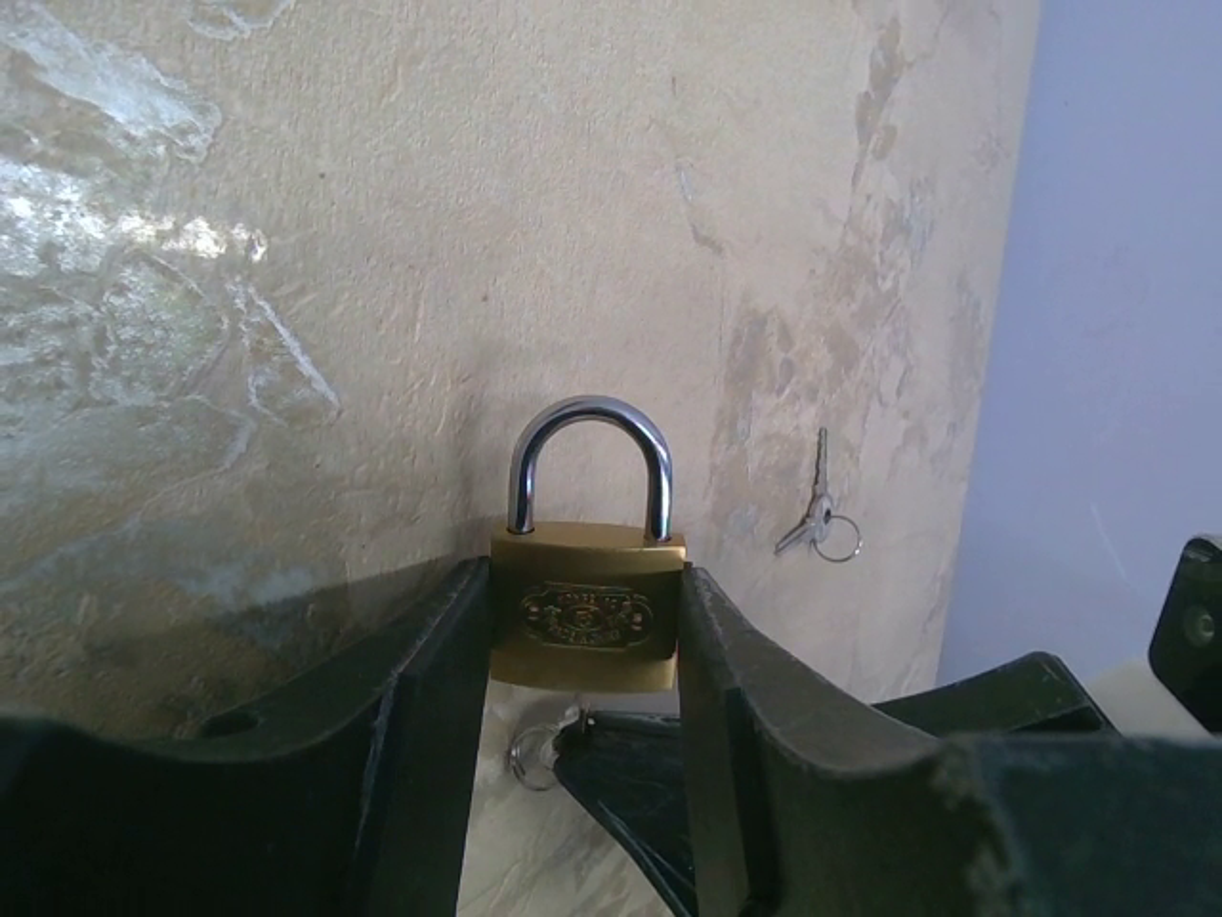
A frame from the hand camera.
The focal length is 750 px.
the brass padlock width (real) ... 3.6 centimetres.
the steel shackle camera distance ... 13.8 centimetres.
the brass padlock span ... 5.7 centimetres.
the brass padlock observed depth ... 14.0 centimetres.
